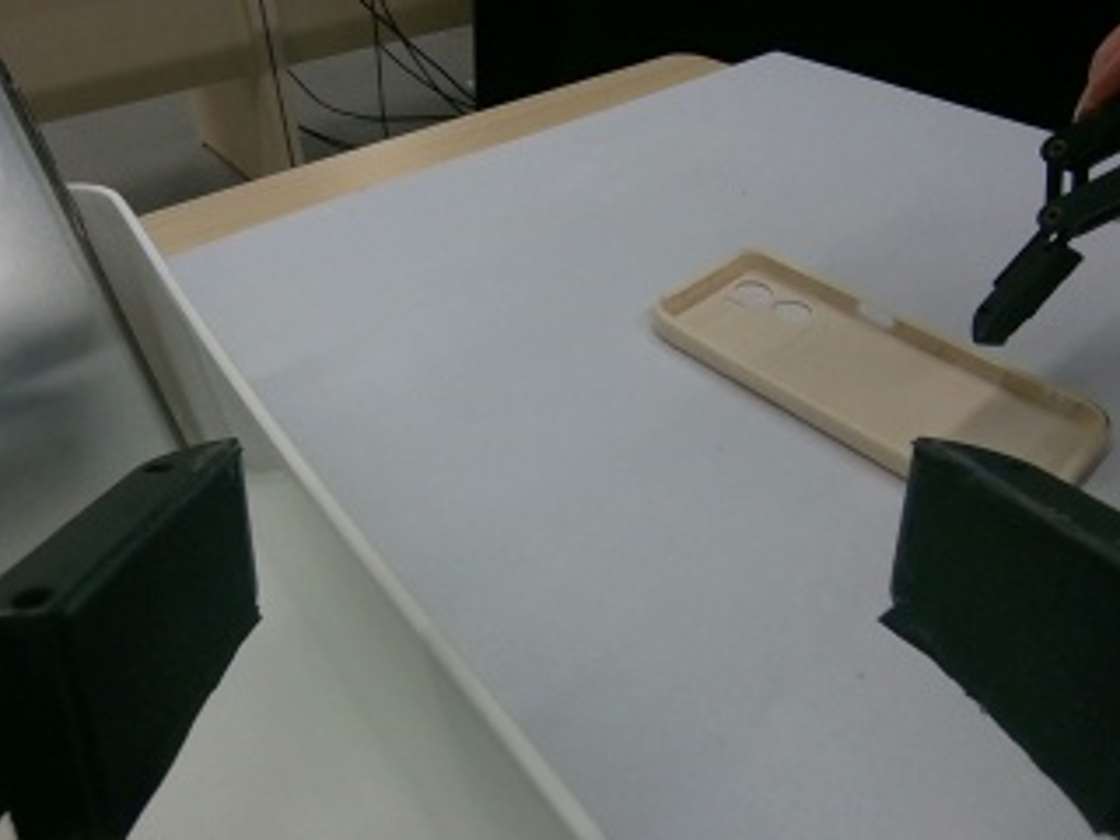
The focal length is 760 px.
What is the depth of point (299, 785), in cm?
19.5
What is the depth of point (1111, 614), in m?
0.065
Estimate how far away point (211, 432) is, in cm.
24.0
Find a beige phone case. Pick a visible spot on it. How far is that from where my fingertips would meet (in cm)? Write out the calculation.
Where the fingertips would meet: pixel (577, 471), depth ≈ 11.4 cm
Beige phone case: pixel (894, 386), depth ≈ 31.4 cm
Ahead = object depth − fingertip depth = 31.4 − 11.4 = 20.0 cm
Right of the fingertips ≈ 14.8 cm
Down from the fingertips ≈ -2.2 cm
Distance = √(ahead² + right² + down²) = √(20.0² + 14.8² + (-2.2)²) = 25.0 cm
